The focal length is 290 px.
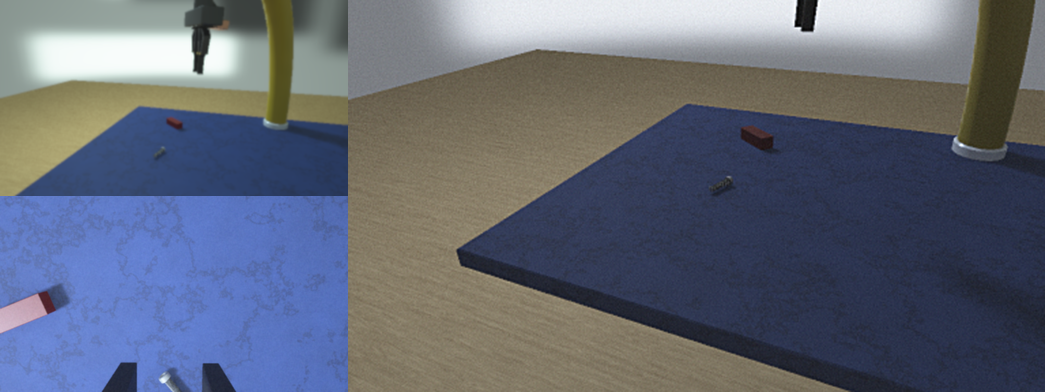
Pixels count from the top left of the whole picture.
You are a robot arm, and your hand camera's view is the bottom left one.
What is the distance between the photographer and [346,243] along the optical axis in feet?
1.175

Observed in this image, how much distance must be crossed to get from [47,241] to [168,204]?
0.160 meters

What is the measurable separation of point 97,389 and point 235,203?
0.302 meters

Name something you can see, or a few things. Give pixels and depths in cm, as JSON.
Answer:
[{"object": "bolt", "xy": [168, 381], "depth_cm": 37.3}, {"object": "block", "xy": [26, 311], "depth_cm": 34.8}]

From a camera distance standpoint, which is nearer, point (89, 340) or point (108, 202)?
point (108, 202)

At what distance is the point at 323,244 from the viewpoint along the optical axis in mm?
359

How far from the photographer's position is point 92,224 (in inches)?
14.12

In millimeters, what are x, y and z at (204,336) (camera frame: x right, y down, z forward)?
(40, 56, 376)

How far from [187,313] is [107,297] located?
0.105 m

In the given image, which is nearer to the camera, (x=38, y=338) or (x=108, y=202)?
(x=108, y=202)

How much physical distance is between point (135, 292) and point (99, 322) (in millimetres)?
63

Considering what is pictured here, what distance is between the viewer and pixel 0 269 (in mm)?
367

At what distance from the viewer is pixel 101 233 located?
0.360 meters

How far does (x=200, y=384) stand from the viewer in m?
0.384

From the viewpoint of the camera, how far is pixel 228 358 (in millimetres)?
379

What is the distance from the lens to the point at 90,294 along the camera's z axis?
0.370m

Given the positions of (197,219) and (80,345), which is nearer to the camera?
(197,219)

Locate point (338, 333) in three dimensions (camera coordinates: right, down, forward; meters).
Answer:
(0.215, 0.051, 0.373)
